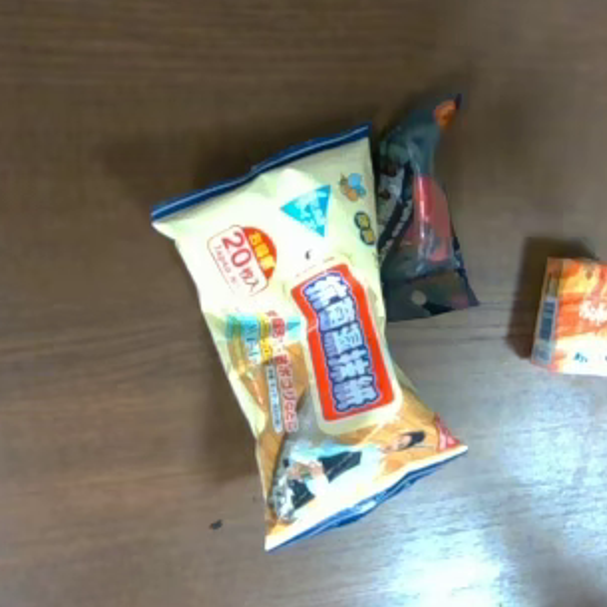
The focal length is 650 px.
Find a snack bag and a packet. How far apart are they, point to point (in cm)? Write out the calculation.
Snack bag: at (271, 233), depth ≈ 35.9 cm
Packet: at (420, 259), depth ≈ 38.6 cm
Gap across the image ≈ 8.8 cm
Depth gap = 38.6 − 35.9 = 2.7 cm
Distance = √(gap across the image² + depth gap²) = √(8.8² + 2.7²) = 9.2 cm
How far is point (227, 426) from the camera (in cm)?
39.8
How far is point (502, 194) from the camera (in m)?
0.426
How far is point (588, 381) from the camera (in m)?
0.463
